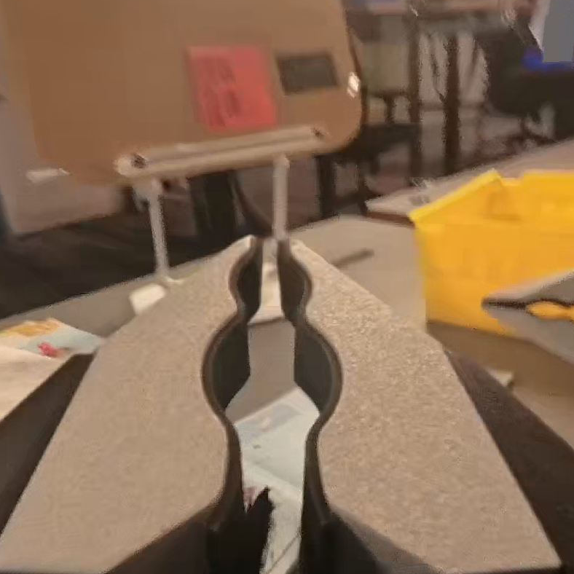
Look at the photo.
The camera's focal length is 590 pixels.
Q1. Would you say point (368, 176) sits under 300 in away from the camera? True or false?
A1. true

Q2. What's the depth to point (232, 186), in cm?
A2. Approximately 333.0 cm.

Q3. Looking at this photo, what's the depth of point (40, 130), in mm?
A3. About 512 mm from the camera.

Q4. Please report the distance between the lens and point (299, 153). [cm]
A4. That's 61.5 cm.

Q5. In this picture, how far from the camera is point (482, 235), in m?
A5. It's about 0.484 m away.

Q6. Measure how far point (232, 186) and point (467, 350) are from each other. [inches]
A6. It comes to 115.7 in.

